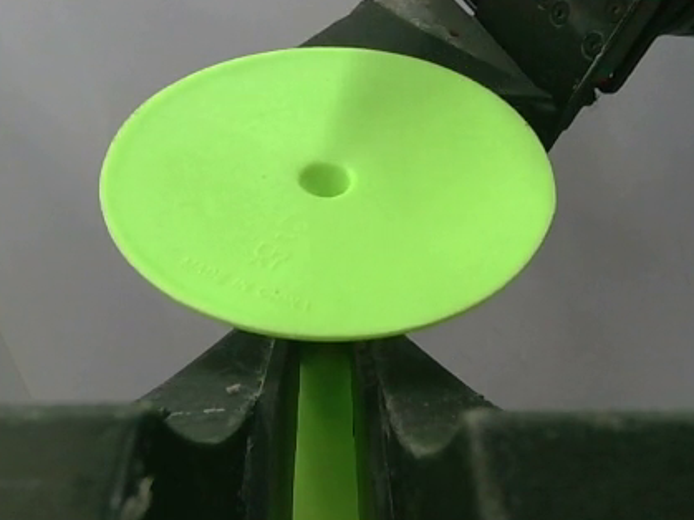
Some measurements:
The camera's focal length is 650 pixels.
Q1. distance the spot at (111, 100) and the spot at (287, 234)
(in cm)
A1. 56

Q2. What is the Euclidean distance between the spot at (77, 110) and the spot at (641, 279) (cm)?
A2. 55

Q3. Work out how far the spot at (191, 154) is from the spot at (537, 48). (in cm)
A3. 11

Q4. Work out how far the spot at (429, 399) is from the camera's viewpoint. (in cm)
A4. 9

Q5. i need the depth for the spot at (641, 279)
(in cm)
A5. 60

Q6. What's the distance to the spot at (191, 154) from the camera position (cm)?
A6. 11

Q7. Let me know the depth of the spot at (287, 234). (in cm)
A7. 10

